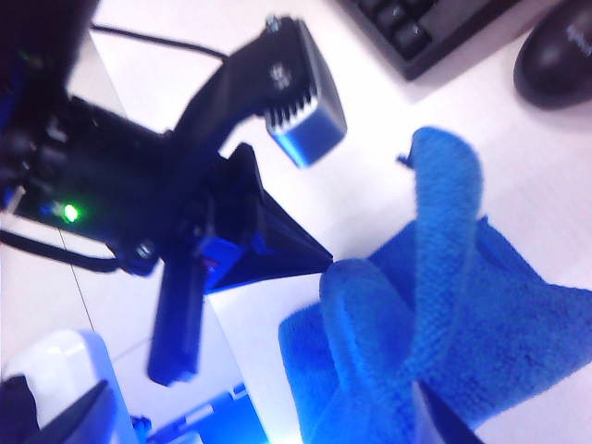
At what distance from the camera does the spot at pixel <325, 354> appear, in centimetres? Reply in plain English. I'd say 25.0 centimeters.
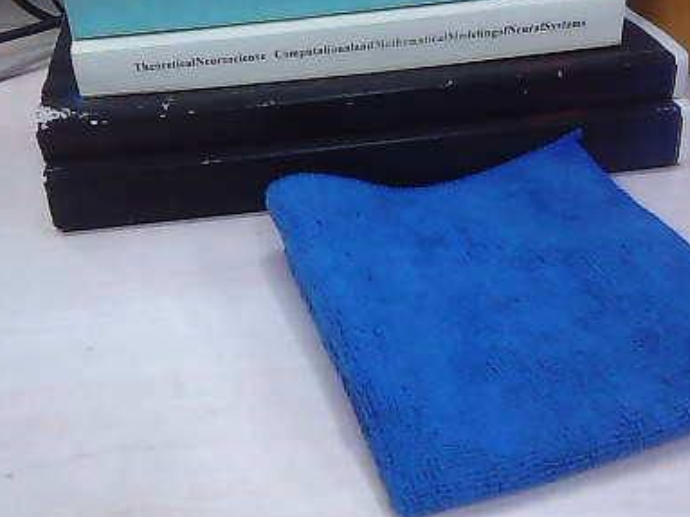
At what distance from the camera does the rag @ <537, 310> appear, in centimetres? Reply in plain English. I'd say 30.1 centimeters.
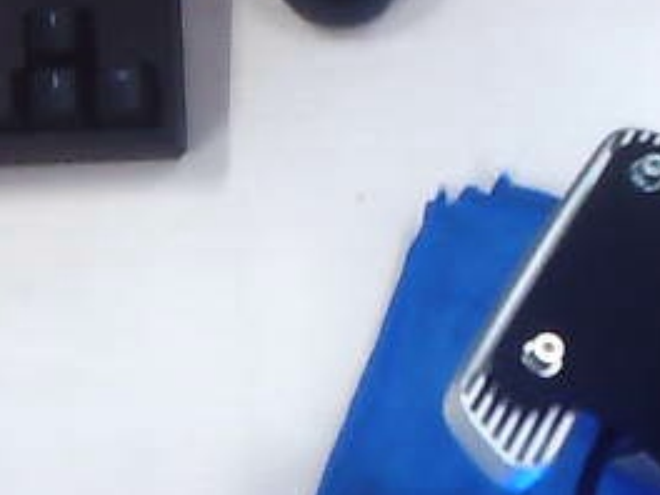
At what distance from the camera does the spot at pixel <158, 336> appear, in centimetres? Reply in plain English. I'd say 38.1 centimeters.
